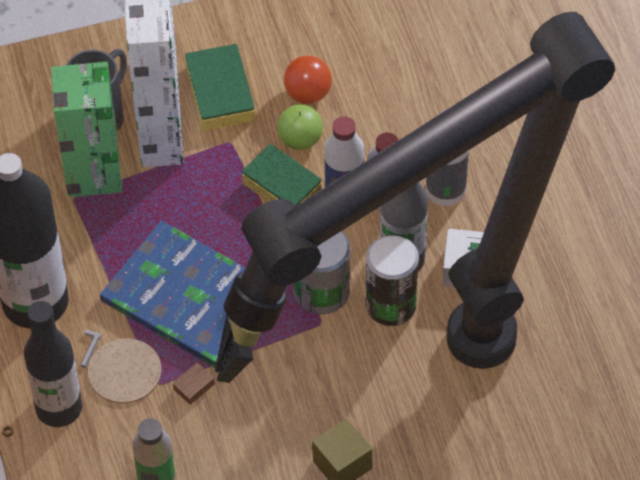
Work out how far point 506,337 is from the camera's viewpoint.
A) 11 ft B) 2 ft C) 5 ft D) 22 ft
A
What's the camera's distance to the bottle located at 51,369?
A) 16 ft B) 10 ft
B
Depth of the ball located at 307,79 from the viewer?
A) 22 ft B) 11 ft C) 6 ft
B
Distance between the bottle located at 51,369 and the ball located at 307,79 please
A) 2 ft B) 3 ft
A
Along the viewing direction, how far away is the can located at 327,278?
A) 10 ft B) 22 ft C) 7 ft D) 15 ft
A
